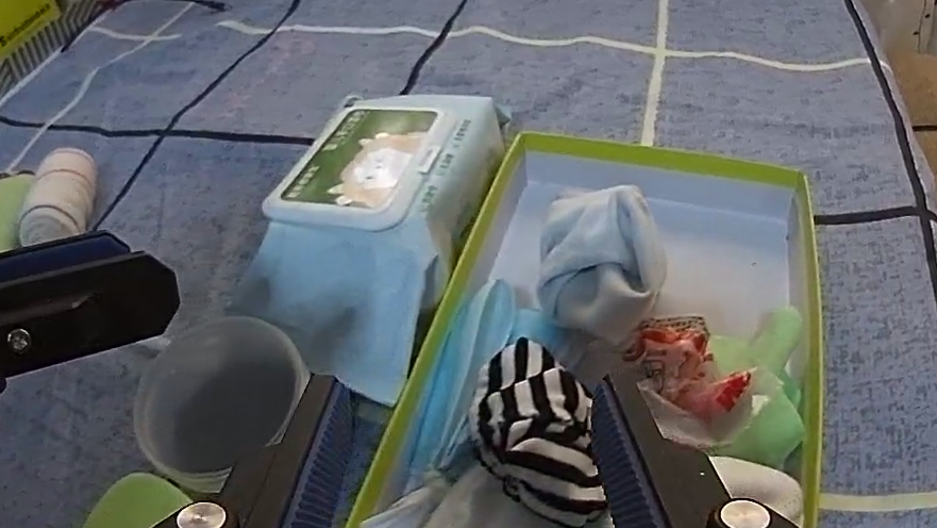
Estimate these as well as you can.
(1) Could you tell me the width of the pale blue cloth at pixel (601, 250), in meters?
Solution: About 0.052m, judging by the image.
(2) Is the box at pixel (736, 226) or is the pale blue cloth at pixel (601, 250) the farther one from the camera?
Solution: It's the box.
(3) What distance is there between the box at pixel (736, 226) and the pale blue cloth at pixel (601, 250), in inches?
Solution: About 4.3in, straight-line.
